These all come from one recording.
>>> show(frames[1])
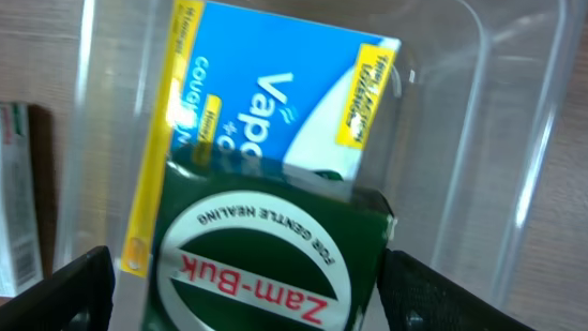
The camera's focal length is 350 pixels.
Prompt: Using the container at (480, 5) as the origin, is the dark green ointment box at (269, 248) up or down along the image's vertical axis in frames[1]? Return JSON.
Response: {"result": "down"}

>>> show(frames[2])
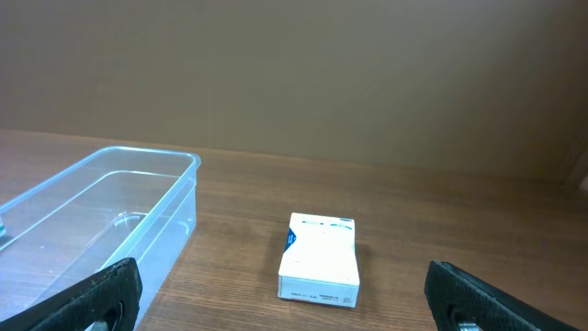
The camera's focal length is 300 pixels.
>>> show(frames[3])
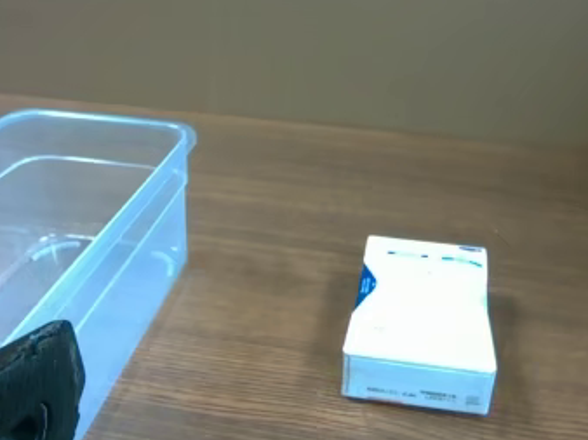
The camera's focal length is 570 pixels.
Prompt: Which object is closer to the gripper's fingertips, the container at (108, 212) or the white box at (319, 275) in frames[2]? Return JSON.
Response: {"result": "white box"}

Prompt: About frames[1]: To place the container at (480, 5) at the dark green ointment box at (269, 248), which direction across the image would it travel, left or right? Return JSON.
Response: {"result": "left"}

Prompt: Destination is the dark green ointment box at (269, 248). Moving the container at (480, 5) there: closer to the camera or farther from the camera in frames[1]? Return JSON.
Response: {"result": "closer"}

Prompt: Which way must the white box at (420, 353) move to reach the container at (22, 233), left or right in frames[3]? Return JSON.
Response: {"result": "left"}

